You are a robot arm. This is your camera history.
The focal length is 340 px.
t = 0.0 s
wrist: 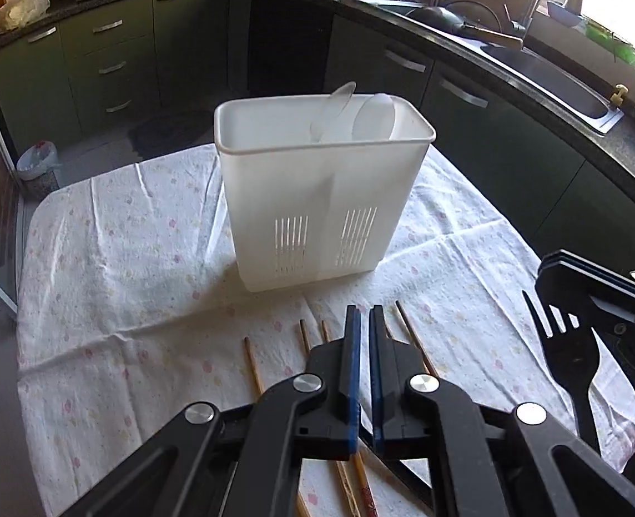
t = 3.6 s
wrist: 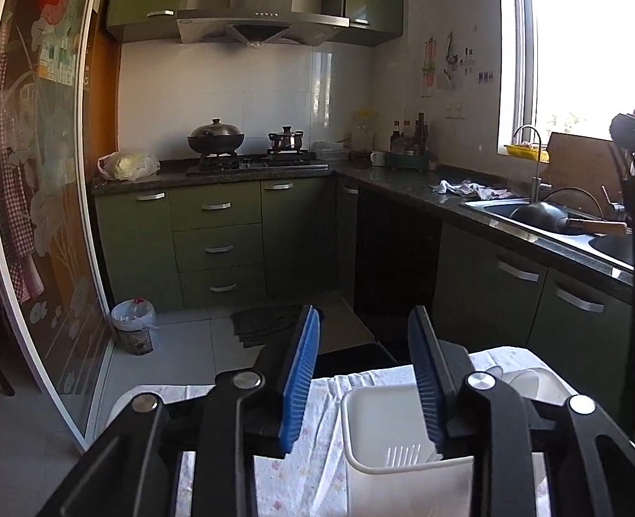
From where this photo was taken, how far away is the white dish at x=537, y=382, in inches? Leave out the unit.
7.3
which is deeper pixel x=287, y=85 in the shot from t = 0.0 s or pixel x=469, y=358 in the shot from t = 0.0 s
pixel x=287, y=85 in the shot from t = 0.0 s
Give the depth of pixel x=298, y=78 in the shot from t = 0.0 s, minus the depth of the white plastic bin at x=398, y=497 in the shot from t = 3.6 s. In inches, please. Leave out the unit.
39.3
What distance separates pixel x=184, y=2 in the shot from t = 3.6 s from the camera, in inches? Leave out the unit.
57.6
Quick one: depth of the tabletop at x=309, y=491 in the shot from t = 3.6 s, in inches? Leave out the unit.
10.7
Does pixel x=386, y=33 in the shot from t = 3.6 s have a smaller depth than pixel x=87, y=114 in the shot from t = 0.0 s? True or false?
false
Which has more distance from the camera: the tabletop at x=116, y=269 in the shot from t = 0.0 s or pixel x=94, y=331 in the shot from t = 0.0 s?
tabletop at x=116, y=269 in the shot from t = 0.0 s
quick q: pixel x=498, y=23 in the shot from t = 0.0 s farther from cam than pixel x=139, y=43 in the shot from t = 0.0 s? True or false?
false
